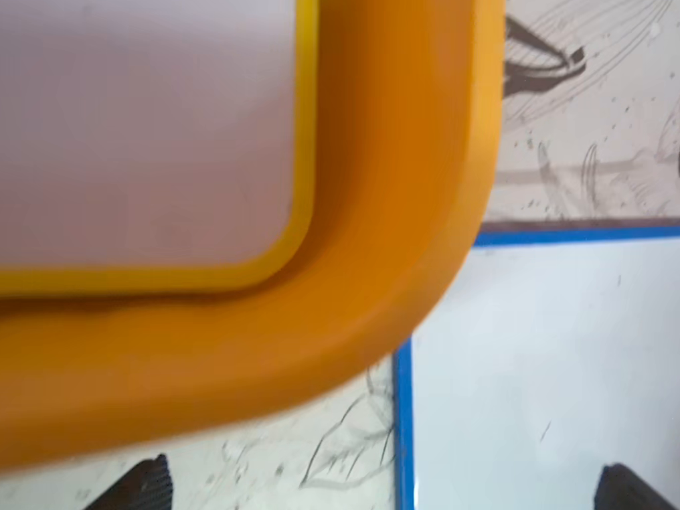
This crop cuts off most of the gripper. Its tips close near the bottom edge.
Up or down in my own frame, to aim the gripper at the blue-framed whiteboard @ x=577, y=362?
Down.
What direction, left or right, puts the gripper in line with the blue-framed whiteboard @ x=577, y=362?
Right.
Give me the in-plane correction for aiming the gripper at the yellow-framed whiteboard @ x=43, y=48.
Left: 9.0 cm / up: 7.5 cm.
